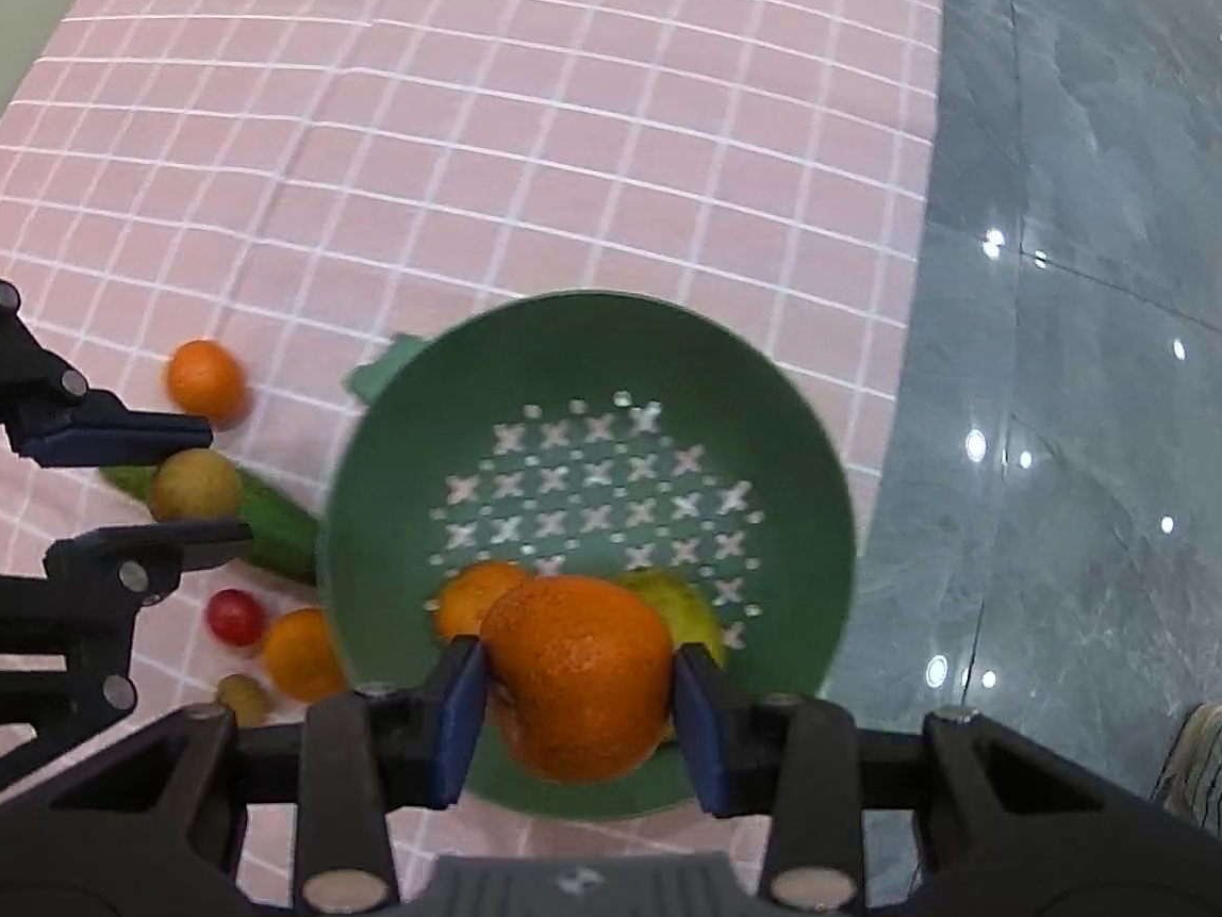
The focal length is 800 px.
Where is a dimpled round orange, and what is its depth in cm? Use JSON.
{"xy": [578, 677], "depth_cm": 13.2}
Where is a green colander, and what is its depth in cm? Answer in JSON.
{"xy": [392, 438], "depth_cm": 30.8}
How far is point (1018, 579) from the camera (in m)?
0.72
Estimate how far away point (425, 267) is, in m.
0.39
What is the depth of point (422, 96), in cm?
40.3
